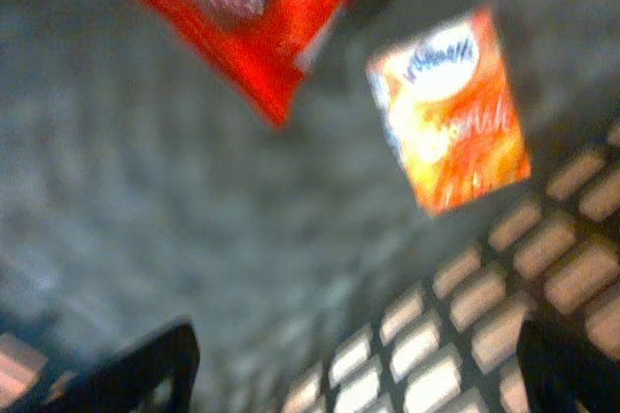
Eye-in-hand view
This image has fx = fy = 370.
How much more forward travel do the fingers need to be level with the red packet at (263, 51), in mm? Roughly 79 mm ahead of the tips.
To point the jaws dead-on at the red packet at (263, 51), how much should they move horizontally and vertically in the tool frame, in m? Move 0.036 m left and 0.063 m up.
